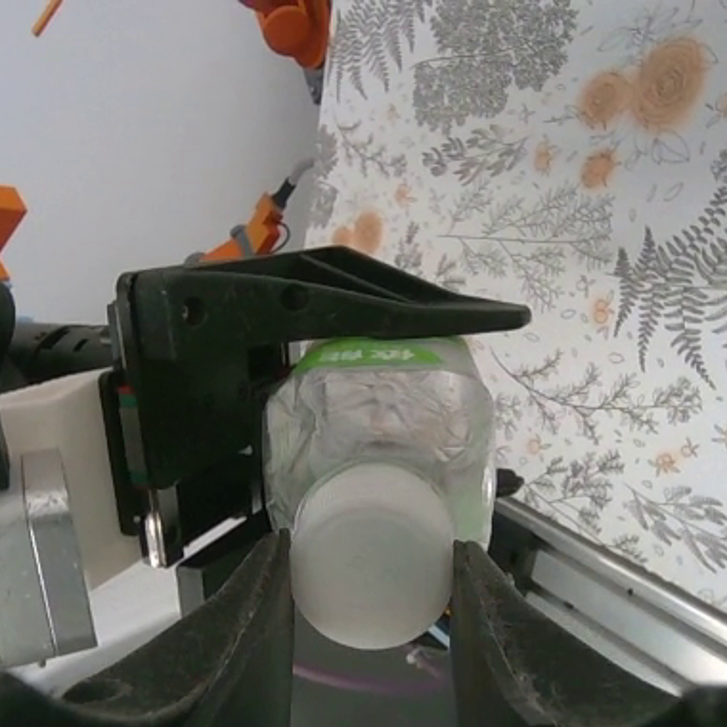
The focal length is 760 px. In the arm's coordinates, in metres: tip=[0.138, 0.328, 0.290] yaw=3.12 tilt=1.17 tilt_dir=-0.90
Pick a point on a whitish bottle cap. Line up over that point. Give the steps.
Whitish bottle cap: pixel (370, 565)
Spot straight below the gripper: (377, 552)
Error right in the picture ≈ 0.003 m
Error up in the picture ≈ -0.001 m
Picture right, in the arm's axes = (cos(yaw), sin(yaw)) = (cos(3.12), sin(3.12)) = (-1.000, 0.022)
Picture up, in the arm's axes = (-sin(yaw), cos(yaw)) = (-0.022, -1.000)
Move = error right × picture right + error up × picture up = 0.003 × (-1.000, 0.022) + (-0.001) × (-0.022, -1.000) = (-0.003, 0.001) m
Target = tip + move = (0.138, 0.328) + (-0.003, 0.001) = (0.135, 0.329) m
Distance to move = √((-0.003)² + 0.001²) = 0.003 m
Lined up already (within 0.02 m)? 0.003 < 0.02, so yes
